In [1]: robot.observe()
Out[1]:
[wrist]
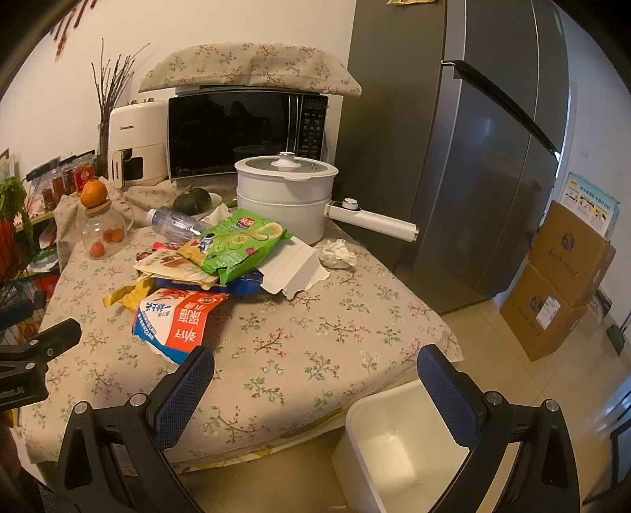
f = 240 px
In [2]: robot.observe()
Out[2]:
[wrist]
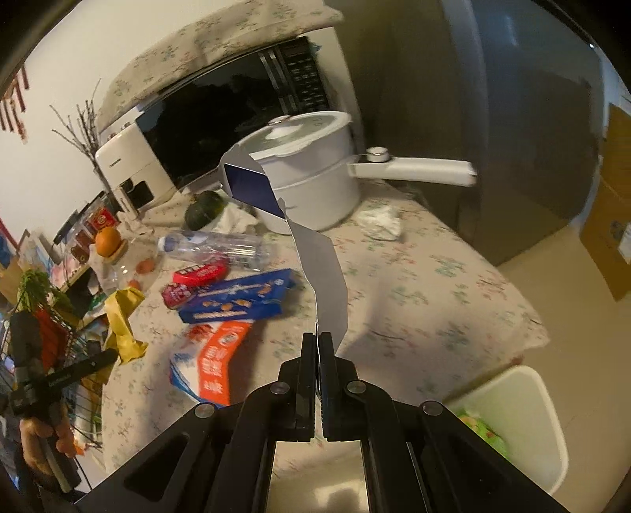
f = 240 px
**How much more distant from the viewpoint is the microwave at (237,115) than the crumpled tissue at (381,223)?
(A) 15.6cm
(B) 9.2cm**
(B)

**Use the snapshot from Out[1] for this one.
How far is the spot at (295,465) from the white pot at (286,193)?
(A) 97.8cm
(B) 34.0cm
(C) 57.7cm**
(C)

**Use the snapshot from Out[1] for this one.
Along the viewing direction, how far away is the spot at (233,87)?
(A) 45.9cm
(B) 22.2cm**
(A)

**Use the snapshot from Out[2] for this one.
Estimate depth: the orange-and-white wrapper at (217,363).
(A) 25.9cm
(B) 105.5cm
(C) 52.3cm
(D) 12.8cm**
(A)

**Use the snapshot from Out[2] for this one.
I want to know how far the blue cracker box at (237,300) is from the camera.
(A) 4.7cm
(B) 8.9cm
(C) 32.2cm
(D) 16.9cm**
(C)

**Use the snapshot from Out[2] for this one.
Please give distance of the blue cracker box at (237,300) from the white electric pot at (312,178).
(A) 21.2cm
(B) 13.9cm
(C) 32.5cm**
(A)

